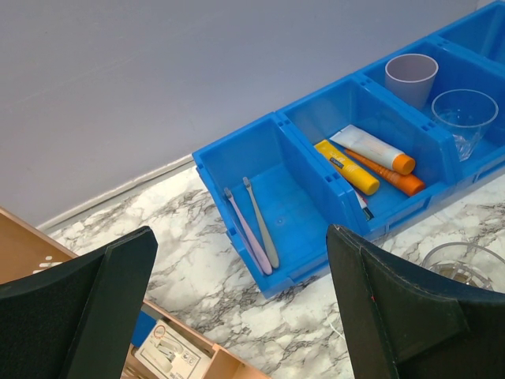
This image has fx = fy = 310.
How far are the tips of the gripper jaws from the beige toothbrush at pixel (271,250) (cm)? Roughly 33.4 centimeters
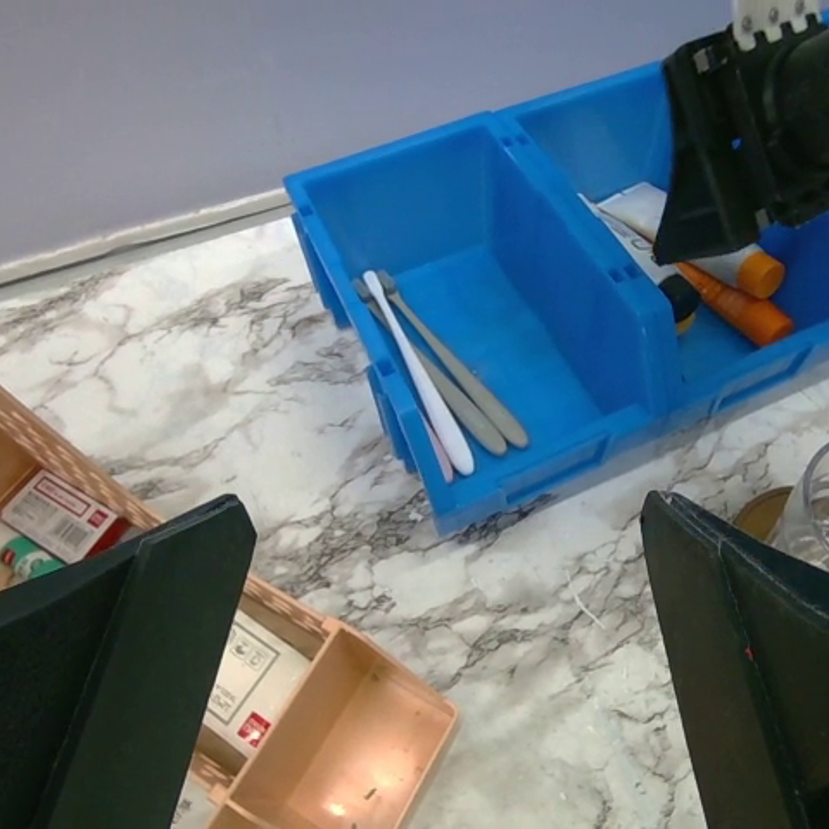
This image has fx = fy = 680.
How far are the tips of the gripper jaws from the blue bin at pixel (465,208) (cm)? Roughly 40.3 centimeters
